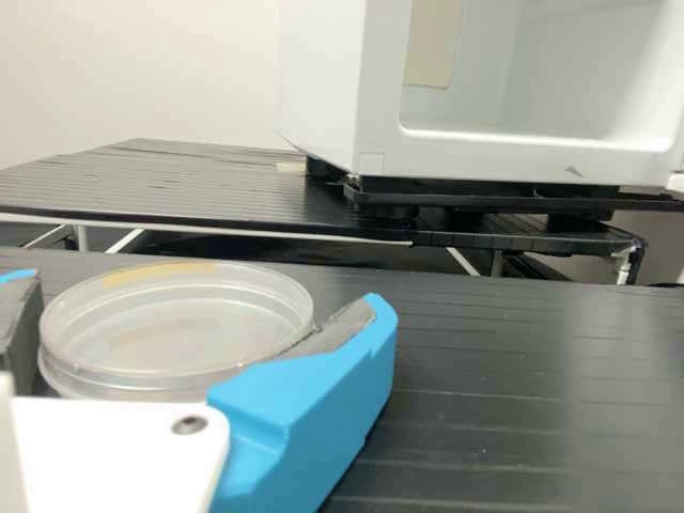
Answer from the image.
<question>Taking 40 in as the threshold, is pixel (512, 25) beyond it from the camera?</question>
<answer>no</answer>
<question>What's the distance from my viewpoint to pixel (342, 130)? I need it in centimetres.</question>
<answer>Around 37.5 cm.</answer>
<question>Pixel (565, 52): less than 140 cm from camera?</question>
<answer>yes</answer>
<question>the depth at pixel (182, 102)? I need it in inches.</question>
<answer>Maybe 37.4 in.</answer>
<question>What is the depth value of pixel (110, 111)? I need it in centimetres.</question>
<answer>I'd say 94.9 cm.</answer>
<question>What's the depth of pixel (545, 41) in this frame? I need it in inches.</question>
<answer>Estimated at 23.2 in.</answer>
